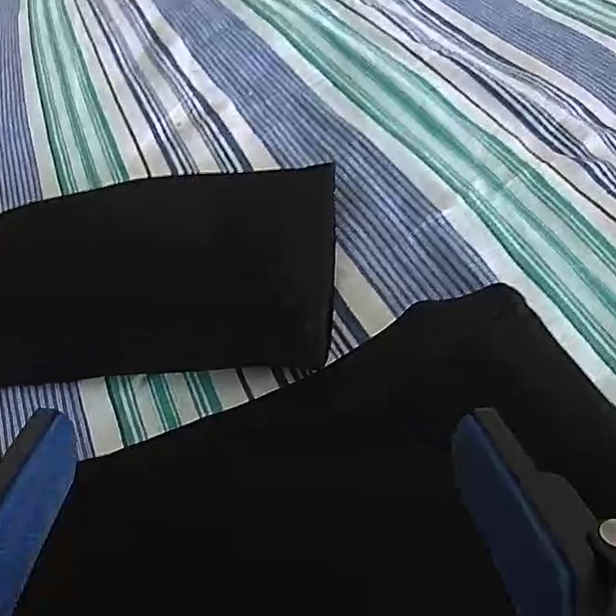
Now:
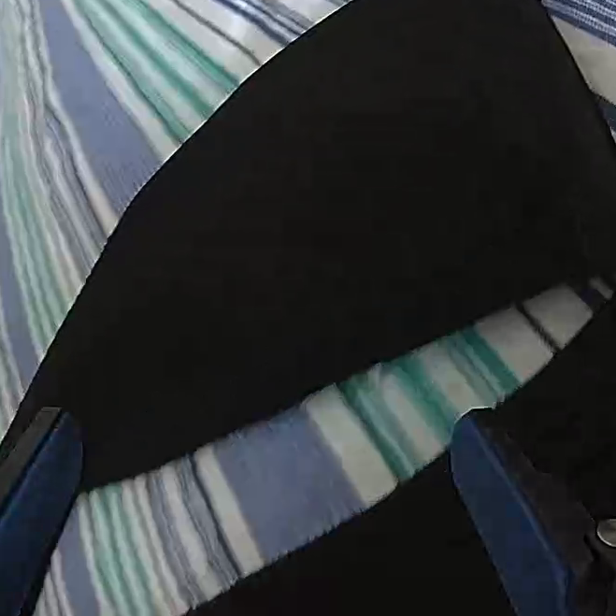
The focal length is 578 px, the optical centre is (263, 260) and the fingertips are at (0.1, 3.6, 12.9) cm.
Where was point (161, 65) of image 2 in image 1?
[76, 129]
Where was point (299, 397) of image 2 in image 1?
[76, 378]
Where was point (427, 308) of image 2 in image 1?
[185, 353]
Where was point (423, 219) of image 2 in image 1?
[207, 304]
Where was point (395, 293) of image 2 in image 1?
[170, 338]
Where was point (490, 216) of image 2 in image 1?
[245, 320]
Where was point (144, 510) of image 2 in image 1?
out of view
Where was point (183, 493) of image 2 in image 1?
out of view
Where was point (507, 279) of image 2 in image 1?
[239, 355]
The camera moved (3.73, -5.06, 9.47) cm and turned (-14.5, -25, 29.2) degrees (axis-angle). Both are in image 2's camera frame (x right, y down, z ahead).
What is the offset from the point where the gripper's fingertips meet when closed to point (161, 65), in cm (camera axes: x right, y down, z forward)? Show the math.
Same point in image 1: (76, 129)
Lens distortion: too large to triangulate
Estimated depth ≈ 31.9 cm
Right of the camera ≈ -6.0 cm
Down from the camera ≈ -11.4 cm
Offset = (right, down, depth) − fingertips = (-6.0, -11.4, 31.9) − (0.1, 3.6, 12.9) = (-6.1, -15.0, 19.0) cm
Between the fingers? no
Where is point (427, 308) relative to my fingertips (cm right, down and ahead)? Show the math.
Same point in image 1: (185, 353)
Lens distortion: small
Without the rotation = (185, 353) rotated by (14.5, 25, -29.2) degrees = (453, 172)
Shift in y = 172 − 308 = -136 px
Pixels from centre = 172 − 260 = -88 px
Depth = (focal length × move down − pixels from centre × move ahead) / shift = (578 × (-5.06) − (-88) × 9.47) / (-136) = (-2924.68 − (-833.36)) / (-136) = -2091.32 / (-136) = 15.4 cm
Right of the camera = (x − centre x) × depth / focal length = (427 − 263) × 15.4 / 578 = 4.4 cm
Down from the camera = (y − centre y) × depth / focal length = (308 − 260) × 15.4 / 578 = 1.3 cm
Offset = (right, down, depth) − fingertips = (4.4, 1.3, 15.4) − (0.1, 3.6, 12.9) = (4.3, -2.3, 2.5) cm
Between the fingers? no
